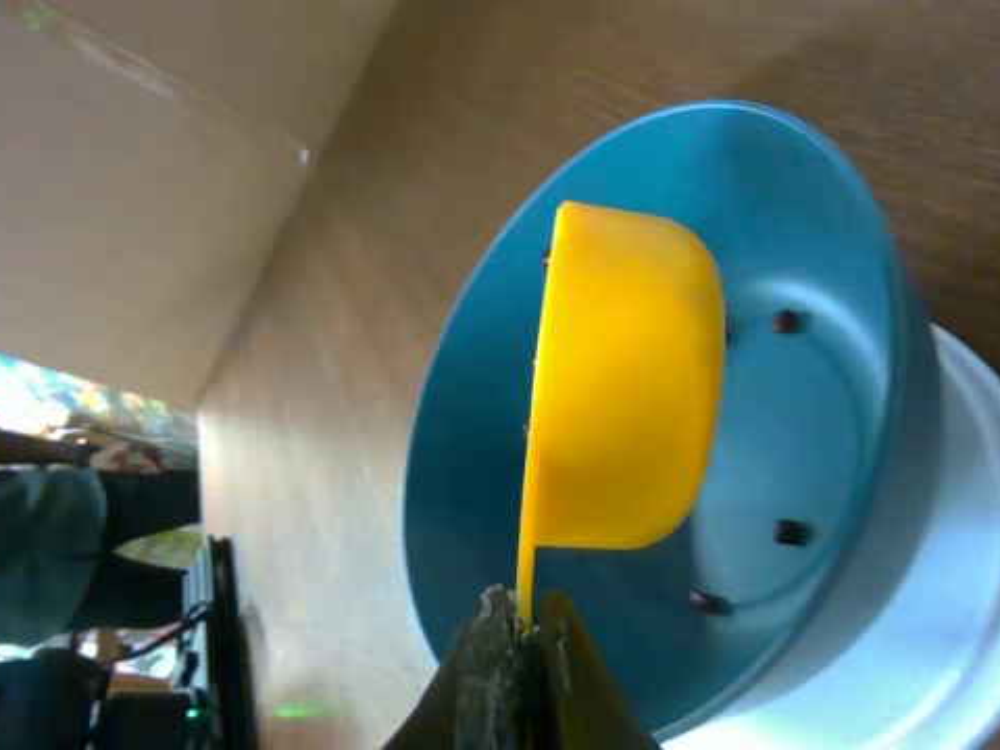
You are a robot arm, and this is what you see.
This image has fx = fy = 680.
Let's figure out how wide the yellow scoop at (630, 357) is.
0.029m.
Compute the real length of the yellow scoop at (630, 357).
0.056m.
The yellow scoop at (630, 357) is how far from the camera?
0.104m.
